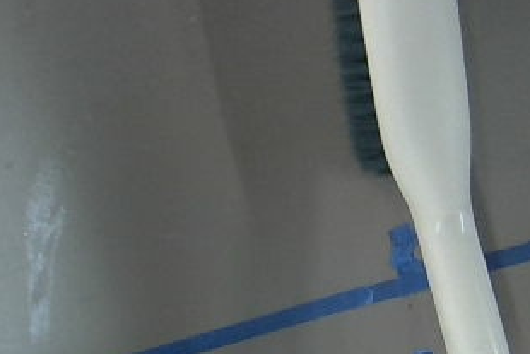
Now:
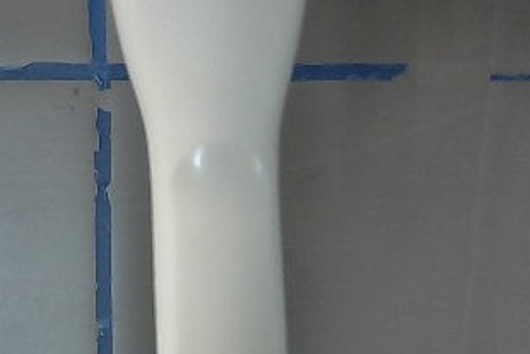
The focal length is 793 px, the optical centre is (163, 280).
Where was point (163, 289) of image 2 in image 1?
moved
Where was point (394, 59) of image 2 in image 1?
out of view
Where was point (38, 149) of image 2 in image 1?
out of view
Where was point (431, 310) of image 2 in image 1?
[315, 127]
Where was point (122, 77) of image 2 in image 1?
out of view
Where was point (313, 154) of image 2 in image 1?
out of view
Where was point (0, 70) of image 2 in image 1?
out of view
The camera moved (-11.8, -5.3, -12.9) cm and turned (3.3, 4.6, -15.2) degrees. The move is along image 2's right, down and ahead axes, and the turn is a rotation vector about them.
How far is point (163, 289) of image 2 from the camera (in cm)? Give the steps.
Same point in image 1: it moved, so can't triangulate
Estimated depth ≈ 14.5 cm
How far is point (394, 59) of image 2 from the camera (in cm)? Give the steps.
Same point in image 1: out of view, so can't triangulate
Estimated depth ≈ 47.7 cm
